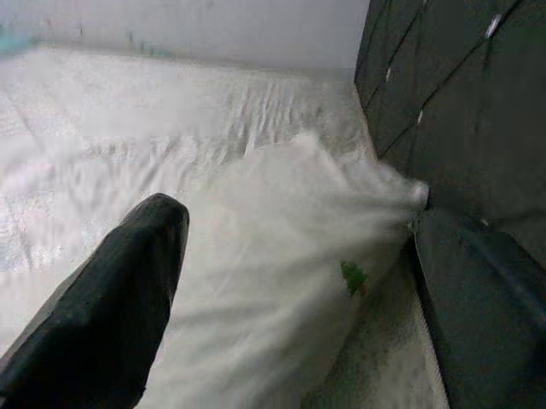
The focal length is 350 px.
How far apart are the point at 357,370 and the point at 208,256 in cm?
26.0

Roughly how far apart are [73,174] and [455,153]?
72.8cm

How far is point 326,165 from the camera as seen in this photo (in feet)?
1.76

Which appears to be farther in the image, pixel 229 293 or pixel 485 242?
pixel 229 293

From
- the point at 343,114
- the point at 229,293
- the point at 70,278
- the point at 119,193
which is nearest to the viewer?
the point at 70,278

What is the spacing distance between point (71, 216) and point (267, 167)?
39.2 centimetres

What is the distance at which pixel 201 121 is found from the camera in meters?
0.96

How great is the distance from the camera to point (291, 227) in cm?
41.8

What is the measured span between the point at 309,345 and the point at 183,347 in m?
0.12

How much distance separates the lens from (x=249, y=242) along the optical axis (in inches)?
15.47

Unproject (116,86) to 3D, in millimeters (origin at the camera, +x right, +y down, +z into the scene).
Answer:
(-501, -365, 1098)

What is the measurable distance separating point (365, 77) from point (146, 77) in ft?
2.37

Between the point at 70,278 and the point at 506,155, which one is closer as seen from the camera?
the point at 70,278

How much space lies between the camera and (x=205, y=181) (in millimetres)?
518

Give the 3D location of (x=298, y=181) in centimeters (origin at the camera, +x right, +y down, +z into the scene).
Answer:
(3.4, -2.9, 49.5)

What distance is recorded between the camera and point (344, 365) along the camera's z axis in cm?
46.5

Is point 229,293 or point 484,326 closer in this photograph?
point 484,326

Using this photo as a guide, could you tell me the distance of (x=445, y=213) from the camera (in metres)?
0.09

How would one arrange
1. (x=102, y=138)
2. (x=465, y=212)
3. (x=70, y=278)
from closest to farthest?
1. (x=70, y=278)
2. (x=465, y=212)
3. (x=102, y=138)

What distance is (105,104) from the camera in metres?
1.00

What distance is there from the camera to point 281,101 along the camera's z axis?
108.1cm

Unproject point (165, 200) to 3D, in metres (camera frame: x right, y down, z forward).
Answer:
(-0.030, 0.000, 0.096)

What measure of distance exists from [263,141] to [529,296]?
2.823ft
